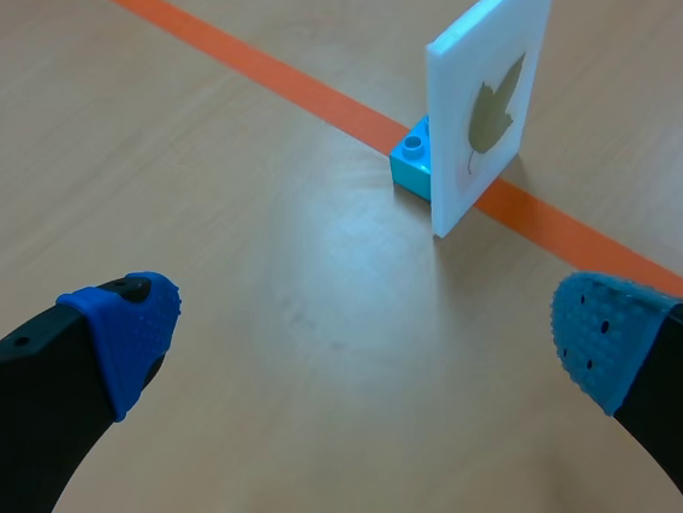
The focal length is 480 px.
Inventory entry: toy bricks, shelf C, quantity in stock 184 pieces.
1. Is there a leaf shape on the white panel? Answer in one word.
Yes
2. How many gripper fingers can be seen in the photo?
Two gripper fingers can be seen.
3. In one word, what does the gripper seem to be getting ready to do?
Grasping
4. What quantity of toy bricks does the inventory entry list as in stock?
184 pieces
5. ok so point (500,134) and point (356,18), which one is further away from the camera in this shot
Point (356,18)
